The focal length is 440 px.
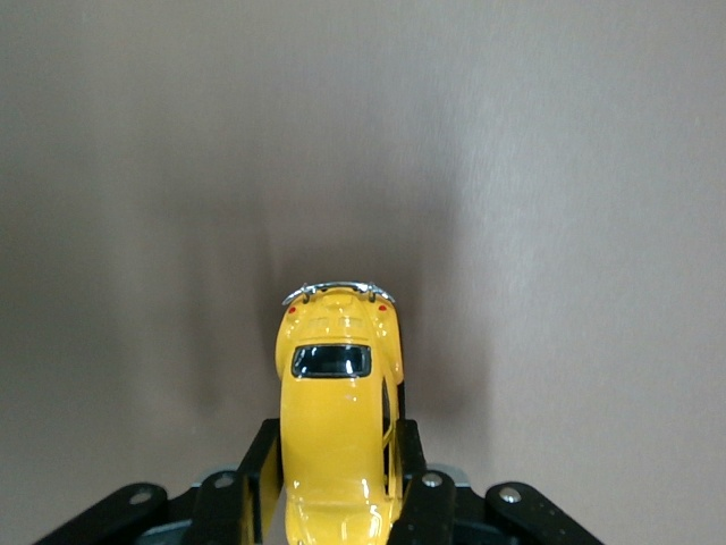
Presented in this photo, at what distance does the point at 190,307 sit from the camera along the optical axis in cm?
17.3

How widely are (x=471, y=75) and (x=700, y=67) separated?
0.250 ft

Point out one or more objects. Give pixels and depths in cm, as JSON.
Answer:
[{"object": "car", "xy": [339, 397], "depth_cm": 14.0}]

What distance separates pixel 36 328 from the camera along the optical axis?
0.180 metres

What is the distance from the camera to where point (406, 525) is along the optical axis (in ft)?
0.298

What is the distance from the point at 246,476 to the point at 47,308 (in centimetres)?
12.2

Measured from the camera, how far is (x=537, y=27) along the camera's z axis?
0.491ft

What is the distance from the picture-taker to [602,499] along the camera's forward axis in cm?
17.1

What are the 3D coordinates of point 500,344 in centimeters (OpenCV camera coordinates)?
(5.1, 2.5, 16.6)

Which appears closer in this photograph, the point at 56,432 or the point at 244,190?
the point at 244,190

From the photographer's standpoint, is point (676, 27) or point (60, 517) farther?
point (60, 517)

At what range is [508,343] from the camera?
0.166 m

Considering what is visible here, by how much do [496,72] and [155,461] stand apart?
20.3 cm

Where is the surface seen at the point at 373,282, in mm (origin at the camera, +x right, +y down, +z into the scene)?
(3, 2, 167)

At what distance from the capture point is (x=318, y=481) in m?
0.139

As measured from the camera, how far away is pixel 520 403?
0.553 feet

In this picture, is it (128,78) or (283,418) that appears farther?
(128,78)

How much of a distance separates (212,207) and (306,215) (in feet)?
0.120
